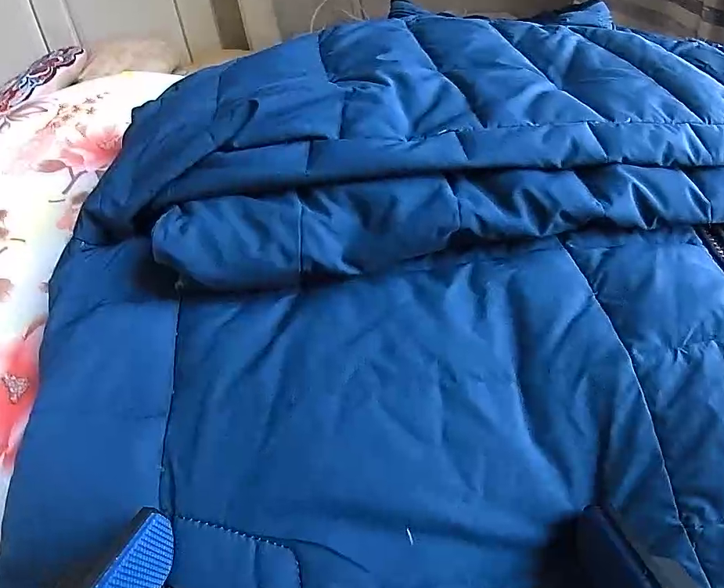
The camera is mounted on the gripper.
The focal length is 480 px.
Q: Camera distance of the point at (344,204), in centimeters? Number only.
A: 15.1
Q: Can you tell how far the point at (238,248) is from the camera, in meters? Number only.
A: 0.149
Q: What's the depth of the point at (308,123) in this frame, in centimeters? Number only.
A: 16.5
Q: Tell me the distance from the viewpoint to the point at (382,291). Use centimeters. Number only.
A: 14.3
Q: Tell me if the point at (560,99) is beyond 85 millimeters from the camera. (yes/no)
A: Yes
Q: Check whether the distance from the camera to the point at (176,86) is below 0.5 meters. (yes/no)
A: Yes
